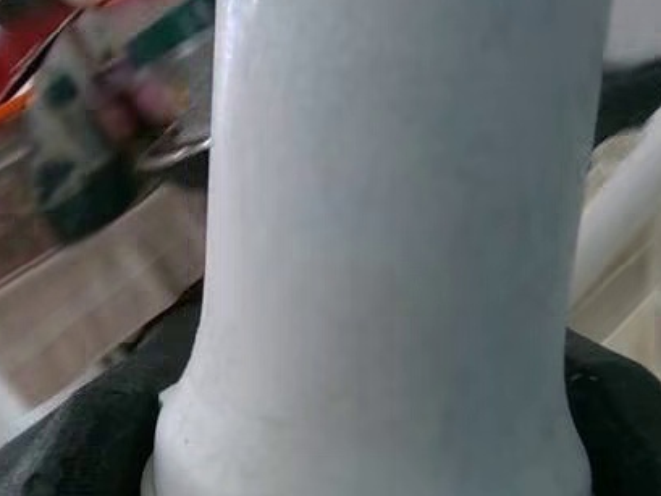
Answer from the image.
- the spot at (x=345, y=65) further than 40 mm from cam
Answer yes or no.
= yes
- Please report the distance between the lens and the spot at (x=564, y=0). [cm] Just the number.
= 5.7
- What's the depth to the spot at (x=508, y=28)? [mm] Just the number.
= 55
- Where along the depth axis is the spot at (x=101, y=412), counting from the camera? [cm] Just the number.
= 6.8
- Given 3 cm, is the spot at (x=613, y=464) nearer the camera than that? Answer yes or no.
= no
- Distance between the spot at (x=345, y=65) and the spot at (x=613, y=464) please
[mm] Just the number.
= 47
